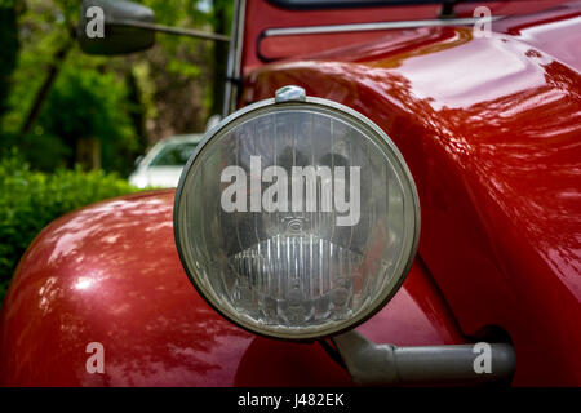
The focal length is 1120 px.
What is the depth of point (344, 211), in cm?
86.5
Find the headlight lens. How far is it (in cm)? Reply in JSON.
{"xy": [296, 217], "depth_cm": 86.3}
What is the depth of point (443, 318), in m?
0.93
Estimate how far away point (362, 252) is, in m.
0.87
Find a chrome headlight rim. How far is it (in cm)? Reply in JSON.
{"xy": [364, 130], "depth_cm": 86.8}
